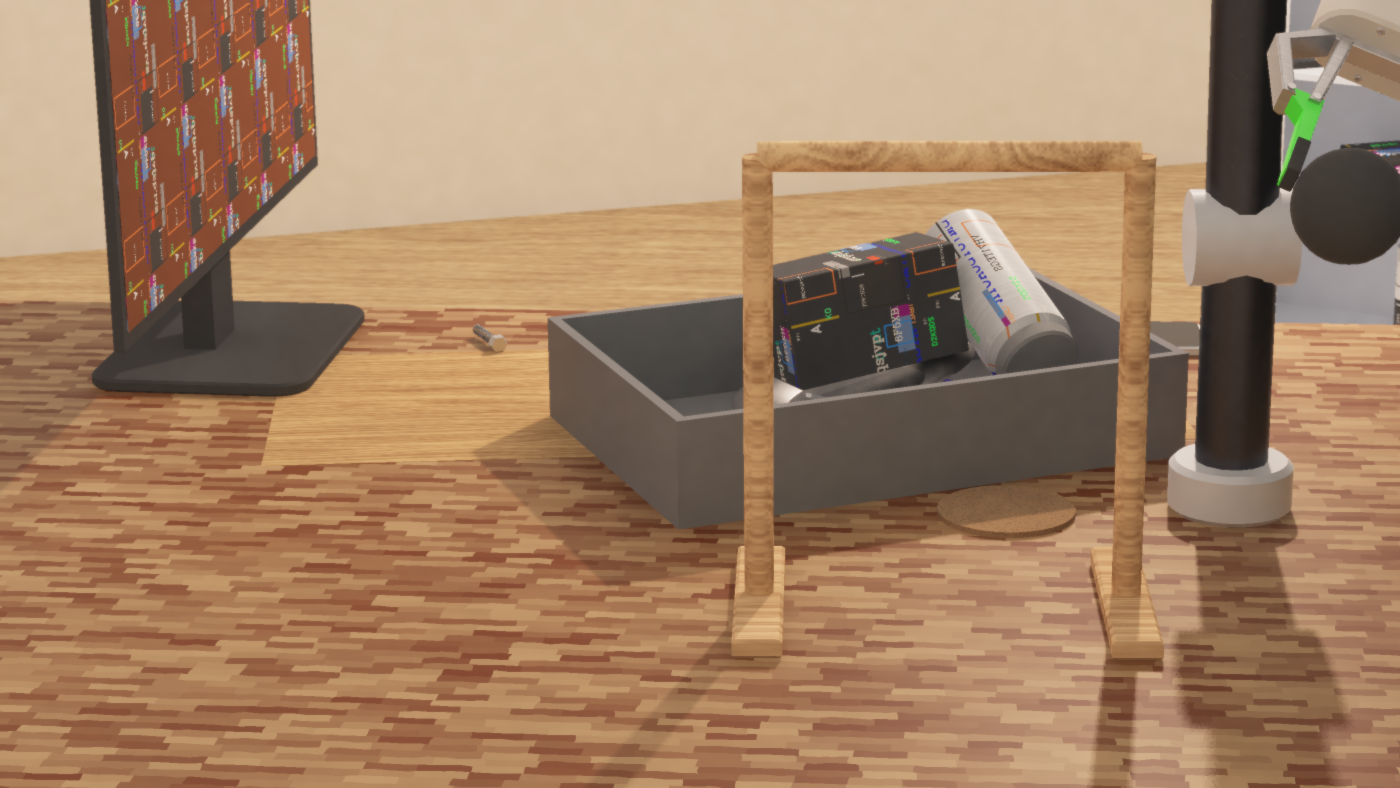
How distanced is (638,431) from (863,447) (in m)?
0.152

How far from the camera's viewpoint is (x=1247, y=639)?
1882 millimetres

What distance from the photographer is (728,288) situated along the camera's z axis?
204.60 inches

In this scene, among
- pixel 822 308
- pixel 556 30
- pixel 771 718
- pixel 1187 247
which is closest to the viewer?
pixel 771 718

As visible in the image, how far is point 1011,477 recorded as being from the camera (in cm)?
215.5

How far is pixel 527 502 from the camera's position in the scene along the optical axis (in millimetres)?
2125

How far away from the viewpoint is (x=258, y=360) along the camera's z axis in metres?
2.405

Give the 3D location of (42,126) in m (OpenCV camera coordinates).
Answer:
(-1.124, -0.457, 5.381)

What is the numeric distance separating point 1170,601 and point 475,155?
3767 mm

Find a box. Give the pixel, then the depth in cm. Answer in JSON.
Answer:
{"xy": [866, 310], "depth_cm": 220.2}

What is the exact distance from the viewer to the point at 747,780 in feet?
5.577

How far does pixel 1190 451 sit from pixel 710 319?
15.61 inches

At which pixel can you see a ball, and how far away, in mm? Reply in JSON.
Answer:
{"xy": [1347, 206], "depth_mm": 1666}

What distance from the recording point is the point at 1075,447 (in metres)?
2.167

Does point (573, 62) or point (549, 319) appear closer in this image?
point (549, 319)

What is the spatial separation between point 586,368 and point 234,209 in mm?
383

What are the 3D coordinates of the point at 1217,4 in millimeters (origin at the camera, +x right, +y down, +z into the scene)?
(328, -247, 1994)

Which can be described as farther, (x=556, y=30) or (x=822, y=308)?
(x=556, y=30)

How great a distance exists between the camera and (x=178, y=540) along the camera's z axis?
2.062 metres
